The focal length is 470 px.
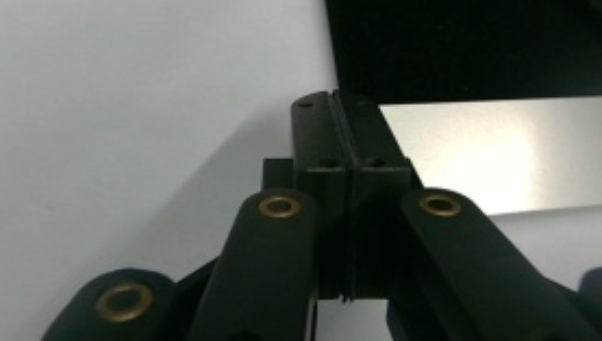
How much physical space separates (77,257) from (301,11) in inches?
3.13

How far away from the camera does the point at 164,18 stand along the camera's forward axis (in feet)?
0.377

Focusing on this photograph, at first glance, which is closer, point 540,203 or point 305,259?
point 305,259

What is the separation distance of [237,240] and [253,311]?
0.015 m

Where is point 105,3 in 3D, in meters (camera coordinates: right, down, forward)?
(-0.048, -0.041, 0.113)

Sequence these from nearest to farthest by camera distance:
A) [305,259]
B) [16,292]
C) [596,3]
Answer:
[305,259]
[16,292]
[596,3]

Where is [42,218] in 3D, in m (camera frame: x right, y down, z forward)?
(-0.053, 0.010, 0.097)

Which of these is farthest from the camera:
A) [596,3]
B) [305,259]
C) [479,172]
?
[596,3]

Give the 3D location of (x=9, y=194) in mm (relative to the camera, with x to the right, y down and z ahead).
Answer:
(-60, 5, 97)

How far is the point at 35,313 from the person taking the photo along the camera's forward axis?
0.092m

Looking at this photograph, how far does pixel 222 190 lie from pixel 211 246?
1.3 centimetres

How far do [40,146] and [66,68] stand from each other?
0.019 meters

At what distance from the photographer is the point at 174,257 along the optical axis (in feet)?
0.328

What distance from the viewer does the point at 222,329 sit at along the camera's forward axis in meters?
0.053

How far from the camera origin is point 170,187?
0.340ft

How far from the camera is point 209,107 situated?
0.111 metres

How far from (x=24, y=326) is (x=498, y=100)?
12.3 cm

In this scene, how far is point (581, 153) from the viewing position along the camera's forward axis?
0.129 metres

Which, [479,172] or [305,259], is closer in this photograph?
[305,259]

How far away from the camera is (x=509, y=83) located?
13.0 centimetres

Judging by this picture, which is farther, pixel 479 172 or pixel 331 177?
pixel 479 172

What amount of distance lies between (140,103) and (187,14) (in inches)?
1.05

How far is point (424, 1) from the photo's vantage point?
0.407 feet
